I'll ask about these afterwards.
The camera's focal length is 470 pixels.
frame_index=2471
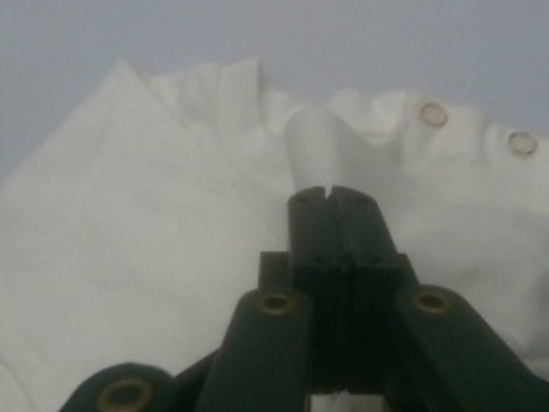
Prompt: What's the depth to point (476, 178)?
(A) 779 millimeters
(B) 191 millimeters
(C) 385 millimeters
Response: (B)

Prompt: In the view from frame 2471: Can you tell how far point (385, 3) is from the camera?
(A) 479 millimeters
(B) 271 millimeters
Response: (B)

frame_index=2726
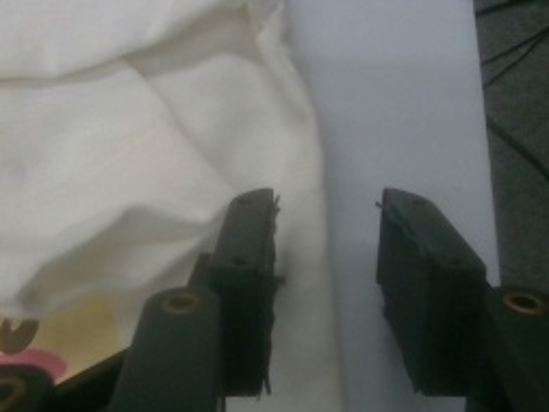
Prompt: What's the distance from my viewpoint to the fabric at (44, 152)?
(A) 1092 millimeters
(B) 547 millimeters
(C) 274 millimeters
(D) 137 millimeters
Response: (D)

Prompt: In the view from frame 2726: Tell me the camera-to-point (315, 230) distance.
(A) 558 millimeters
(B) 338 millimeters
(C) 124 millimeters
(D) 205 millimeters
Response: (C)

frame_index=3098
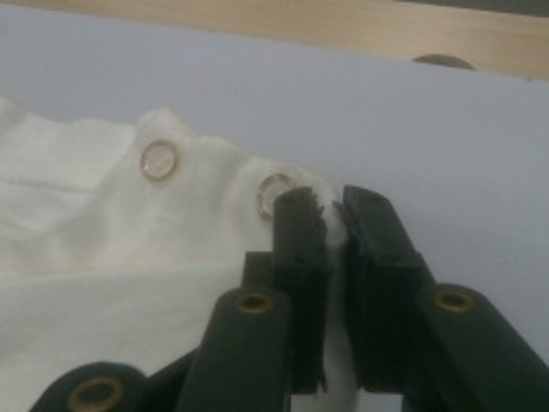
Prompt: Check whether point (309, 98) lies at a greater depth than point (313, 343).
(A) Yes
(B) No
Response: (A)

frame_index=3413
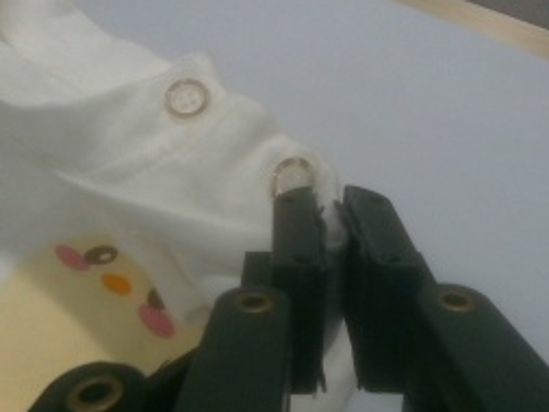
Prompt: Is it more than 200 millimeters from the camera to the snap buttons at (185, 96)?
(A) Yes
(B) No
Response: (B)

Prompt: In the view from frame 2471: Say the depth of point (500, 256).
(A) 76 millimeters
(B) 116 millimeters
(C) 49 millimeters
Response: (B)

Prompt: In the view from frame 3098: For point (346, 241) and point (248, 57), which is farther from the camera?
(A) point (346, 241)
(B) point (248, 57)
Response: (B)

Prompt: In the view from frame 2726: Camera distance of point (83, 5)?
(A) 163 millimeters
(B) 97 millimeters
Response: (A)

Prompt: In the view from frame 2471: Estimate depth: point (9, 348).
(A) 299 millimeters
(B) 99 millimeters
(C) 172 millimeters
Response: (C)

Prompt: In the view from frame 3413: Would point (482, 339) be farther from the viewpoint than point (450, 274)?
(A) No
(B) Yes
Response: (A)

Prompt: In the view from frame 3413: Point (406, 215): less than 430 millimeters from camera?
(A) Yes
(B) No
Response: (A)

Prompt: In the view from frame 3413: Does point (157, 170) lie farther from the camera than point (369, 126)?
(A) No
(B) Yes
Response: (A)

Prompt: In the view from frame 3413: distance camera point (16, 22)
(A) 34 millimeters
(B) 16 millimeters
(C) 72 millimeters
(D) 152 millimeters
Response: (D)

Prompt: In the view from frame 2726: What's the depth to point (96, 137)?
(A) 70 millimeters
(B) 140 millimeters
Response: (B)

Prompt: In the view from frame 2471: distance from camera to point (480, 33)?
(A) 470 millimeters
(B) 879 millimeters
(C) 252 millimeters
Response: (C)

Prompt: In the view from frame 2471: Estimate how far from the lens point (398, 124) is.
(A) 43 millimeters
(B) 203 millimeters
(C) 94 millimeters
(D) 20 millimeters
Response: (B)

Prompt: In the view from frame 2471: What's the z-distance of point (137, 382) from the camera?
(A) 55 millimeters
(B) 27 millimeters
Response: (A)

